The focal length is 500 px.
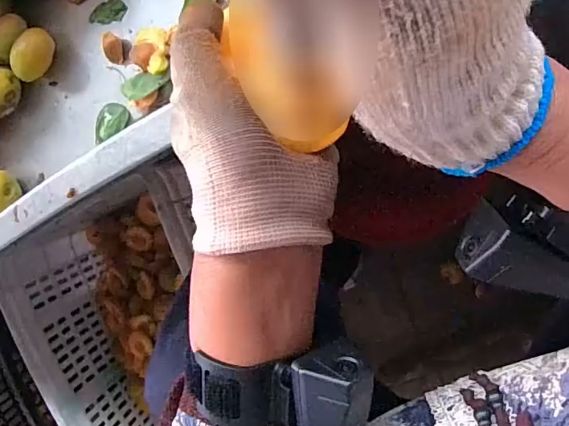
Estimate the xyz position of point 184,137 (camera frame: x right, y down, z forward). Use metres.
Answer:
(-0.045, -0.032, 0.212)

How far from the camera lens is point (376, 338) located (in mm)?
779

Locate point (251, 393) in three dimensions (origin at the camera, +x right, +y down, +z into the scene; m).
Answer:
(-0.019, 0.086, 0.230)

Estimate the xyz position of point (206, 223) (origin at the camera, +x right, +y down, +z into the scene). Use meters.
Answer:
(-0.034, 0.004, 0.210)

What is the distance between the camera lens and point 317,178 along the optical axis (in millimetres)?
223

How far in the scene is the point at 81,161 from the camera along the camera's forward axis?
344 millimetres

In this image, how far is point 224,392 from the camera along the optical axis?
0.23 meters

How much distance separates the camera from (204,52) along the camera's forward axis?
0.21 metres

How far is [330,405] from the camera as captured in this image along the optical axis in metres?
0.21

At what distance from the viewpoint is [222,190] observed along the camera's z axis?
0.671 feet

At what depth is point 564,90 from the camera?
137 mm

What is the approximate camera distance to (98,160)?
340 millimetres
